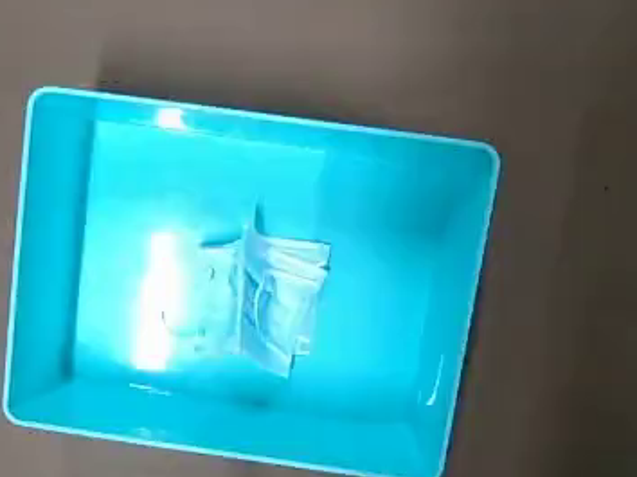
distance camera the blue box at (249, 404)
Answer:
58.5cm
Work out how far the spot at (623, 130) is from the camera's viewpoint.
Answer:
58.8cm
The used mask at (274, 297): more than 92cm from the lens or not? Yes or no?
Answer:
No
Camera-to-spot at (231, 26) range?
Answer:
57.1cm
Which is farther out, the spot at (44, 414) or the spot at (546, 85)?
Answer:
The spot at (546, 85)
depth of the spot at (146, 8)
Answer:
56.7cm
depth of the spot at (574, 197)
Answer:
58.9cm
